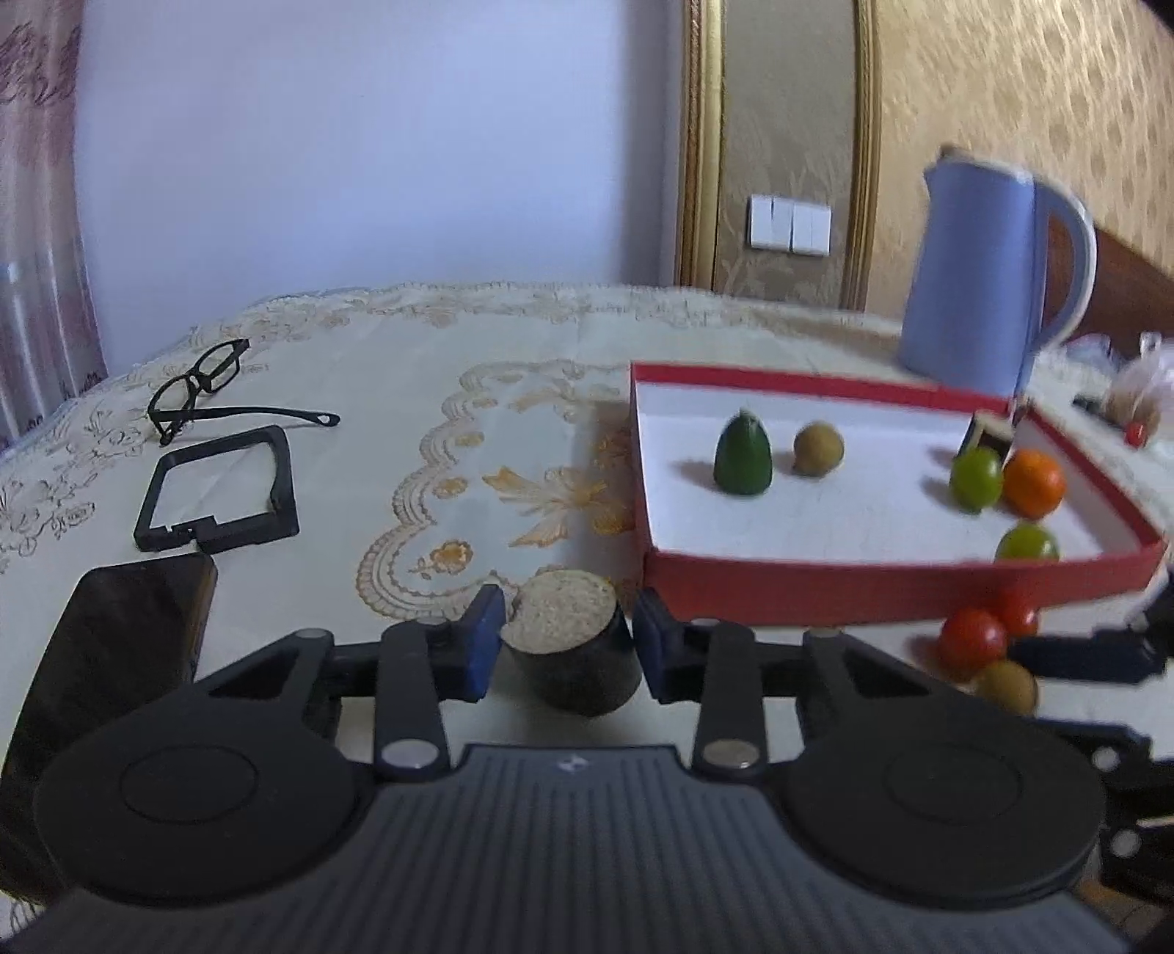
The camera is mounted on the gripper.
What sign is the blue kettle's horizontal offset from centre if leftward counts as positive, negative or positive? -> Negative.
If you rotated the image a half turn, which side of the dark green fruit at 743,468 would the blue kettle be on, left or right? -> Left.
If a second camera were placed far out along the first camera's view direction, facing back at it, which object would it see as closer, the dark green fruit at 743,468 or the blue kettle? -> The blue kettle.
